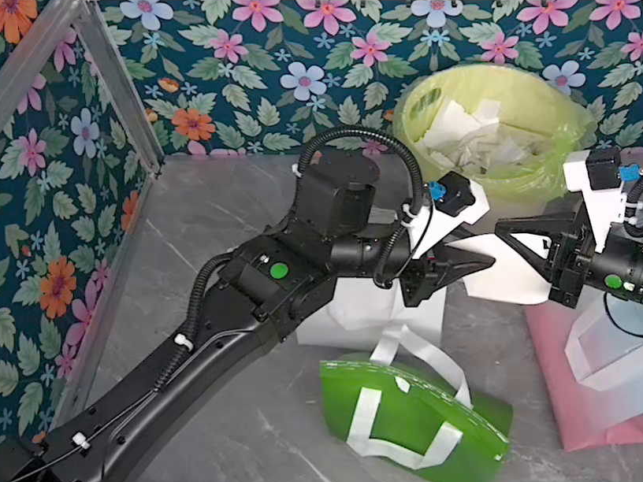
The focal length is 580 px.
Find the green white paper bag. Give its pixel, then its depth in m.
(408, 404), 0.690 m
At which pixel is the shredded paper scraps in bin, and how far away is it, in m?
(480, 142), 1.023 m
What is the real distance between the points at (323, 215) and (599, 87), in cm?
81.9
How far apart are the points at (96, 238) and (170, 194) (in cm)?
16.3
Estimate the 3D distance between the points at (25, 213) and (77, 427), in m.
0.589
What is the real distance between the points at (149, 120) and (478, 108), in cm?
68.0
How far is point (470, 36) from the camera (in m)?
1.048
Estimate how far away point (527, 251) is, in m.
0.592
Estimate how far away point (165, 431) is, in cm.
44.3
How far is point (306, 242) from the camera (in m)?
0.530
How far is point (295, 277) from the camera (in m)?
0.494
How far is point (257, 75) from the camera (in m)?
1.106
